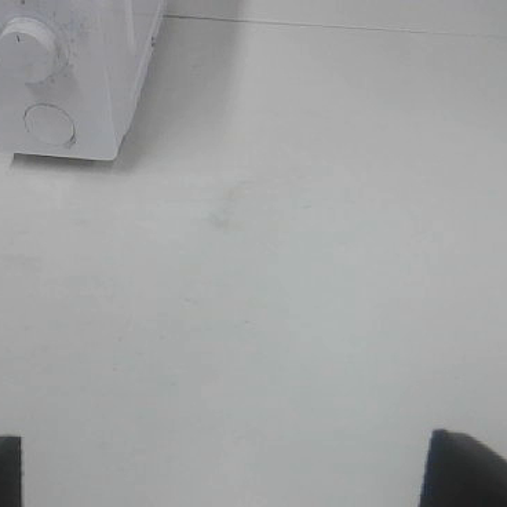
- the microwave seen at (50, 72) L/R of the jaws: left
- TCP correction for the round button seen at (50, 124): left by 11.5 centimetres / up by 1.7 centimetres
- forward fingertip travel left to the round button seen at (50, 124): 41.0 centimetres
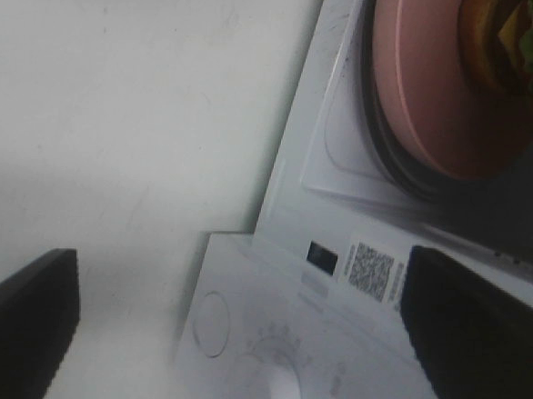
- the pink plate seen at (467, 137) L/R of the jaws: right
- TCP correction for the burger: right by 16.1 centimetres / up by 5.6 centimetres
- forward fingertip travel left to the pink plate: 19.7 centimetres
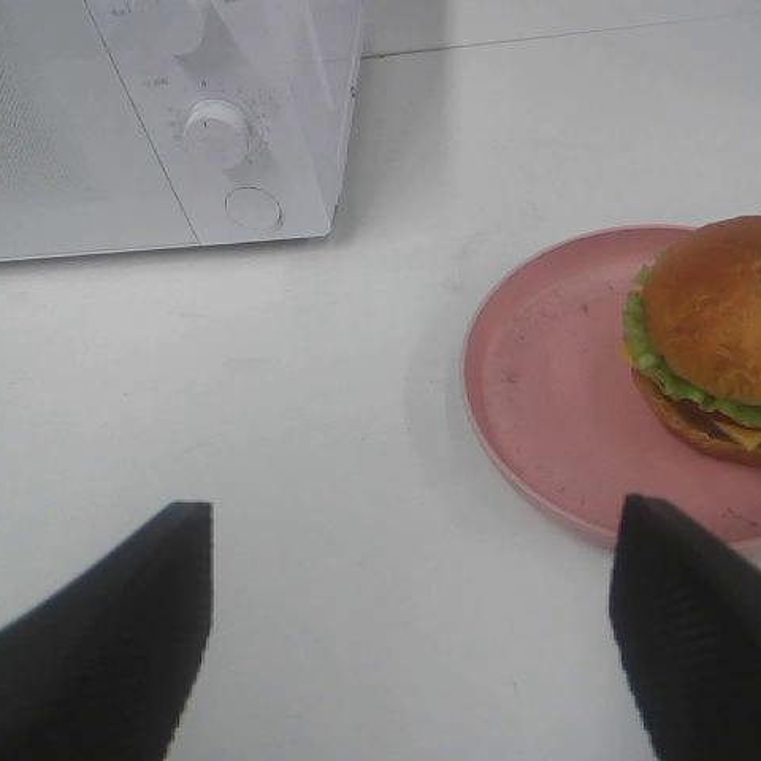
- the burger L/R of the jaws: right
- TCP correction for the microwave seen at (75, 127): left by 19.0 centimetres / up by 2.8 centimetres
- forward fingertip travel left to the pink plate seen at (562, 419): 28.1 centimetres
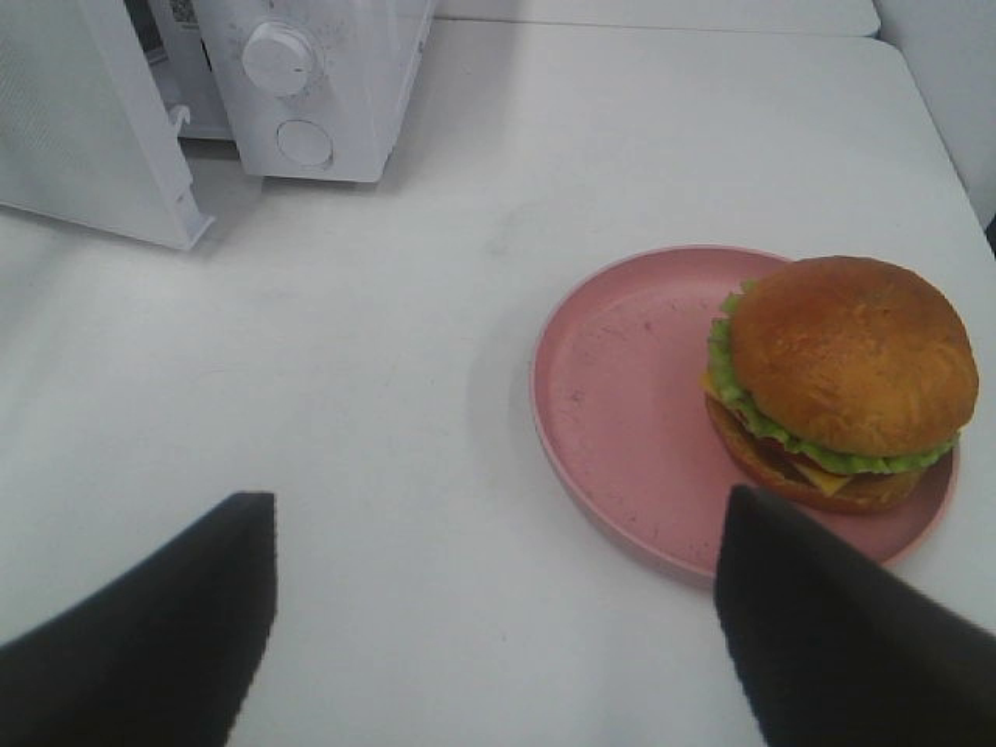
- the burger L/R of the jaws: right
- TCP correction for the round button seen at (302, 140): left by 11.6 centimetres / up by 1.6 centimetres
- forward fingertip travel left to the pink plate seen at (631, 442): 24.8 centimetres
